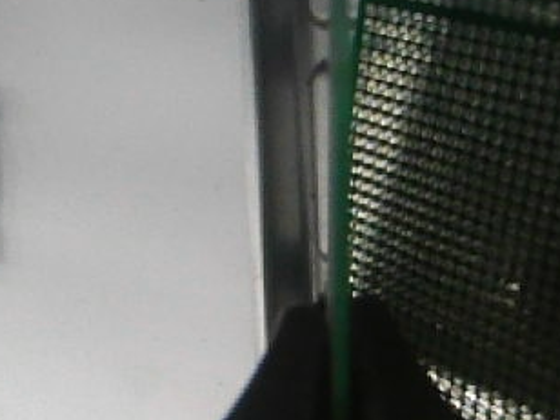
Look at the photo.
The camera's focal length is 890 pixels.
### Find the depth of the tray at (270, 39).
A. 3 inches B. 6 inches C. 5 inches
B

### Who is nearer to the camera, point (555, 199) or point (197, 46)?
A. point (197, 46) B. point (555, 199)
B

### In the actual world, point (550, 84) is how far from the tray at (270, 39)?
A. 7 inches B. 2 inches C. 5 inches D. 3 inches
B

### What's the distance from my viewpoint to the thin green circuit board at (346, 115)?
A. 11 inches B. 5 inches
B

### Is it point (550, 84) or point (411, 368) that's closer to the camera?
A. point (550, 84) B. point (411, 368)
B

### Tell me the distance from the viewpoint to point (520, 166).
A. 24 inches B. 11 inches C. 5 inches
C

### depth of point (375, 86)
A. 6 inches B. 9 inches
A

